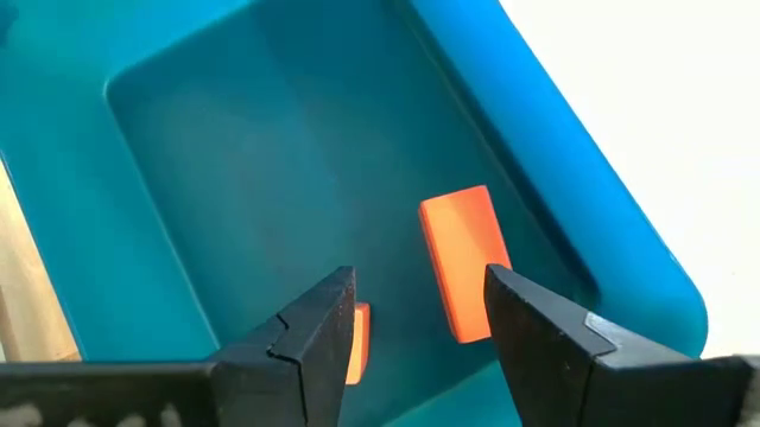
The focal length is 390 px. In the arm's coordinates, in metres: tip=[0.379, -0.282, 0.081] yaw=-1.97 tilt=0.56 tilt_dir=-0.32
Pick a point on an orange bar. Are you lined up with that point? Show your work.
Orange bar: at (461, 257)
Where the gripper would land: (415, 286)
Error right in the image ≈ 0.018 m
Error up in the image ≈ 0.010 m
Image right, in the arm's axes = (cos(yaw), sin(yaw)) = (cos(-1.97), sin(-1.97)) = (-0.389, -0.921)
Image up, in the arm's axes = (-sin(yaw), cos(yaw)) = (0.921, -0.389)
Move = error right × image right + error up × image up = 0.018 × (-0.389, -0.921) + 0.010 × (0.921, -0.389) = (0.002, -0.020) m
Target = tip + move = (0.379, -0.282) + (0.002, -0.020) = (0.381, -0.302) m
Length of the move = √(0.002² + (-0.020)²) = 0.02010 m
Lined up (within 0.02 m)? 0.02010 ≥ 0.02, so no
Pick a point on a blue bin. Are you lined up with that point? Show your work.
Blue bin: at (214, 179)
Where the gripper would land: (415, 286)
Error right in the image ≈ -0.105 m
Error up in the image ≈ 0.054 m
Image right, in the arm's axes = (cos(yaw), sin(yaw)) = (cos(-1.97), sin(-1.97)) = (-0.389, -0.921)
Image up, in the arm's axes = (-sin(yaw), cos(yaw)) = (0.921, -0.389)
Move = error right × image right + error up × image up = -0.105 × (-0.389, -0.921) + 0.054 × (0.921, -0.389) = (0.091, 0.076) m
Target = tip + move = (0.379, -0.282) + (0.091, 0.076) = (0.470, -0.206) m
Length of the move = √(0.091² + 0.076²) = 0.119 m
Lined up (within 0.02 m)? 0.119 ≥ 0.02, so no
